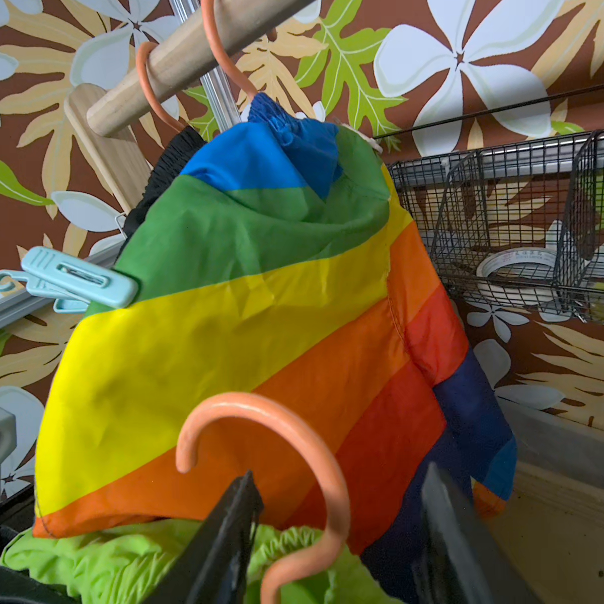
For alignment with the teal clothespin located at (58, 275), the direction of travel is left.
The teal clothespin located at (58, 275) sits 14.7 centimeters from the camera.
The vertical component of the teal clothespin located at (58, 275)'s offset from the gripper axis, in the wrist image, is 3.1 centimeters up.
